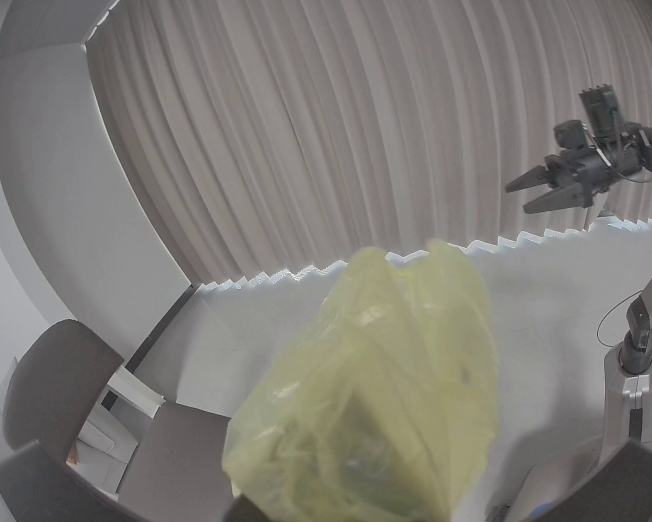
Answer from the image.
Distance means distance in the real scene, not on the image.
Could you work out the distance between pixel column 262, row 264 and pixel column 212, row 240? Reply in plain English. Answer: The estimated distance from pixel column 212, row 240 to pixel column 262, row 264 is 46 cm.
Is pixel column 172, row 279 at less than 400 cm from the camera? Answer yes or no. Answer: yes
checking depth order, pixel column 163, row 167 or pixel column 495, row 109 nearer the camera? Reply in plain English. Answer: Of pixel column 163, row 167 and pixel column 495, row 109, the camera is closer to pixel column 495, row 109.
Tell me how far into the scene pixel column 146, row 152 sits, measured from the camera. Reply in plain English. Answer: From the lens, pixel column 146, row 152 is about 128 cm away.
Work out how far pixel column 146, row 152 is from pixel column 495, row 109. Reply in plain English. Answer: Pixel column 495, row 109 lies at a distance from pixel column 146, row 152 of about 233 cm.
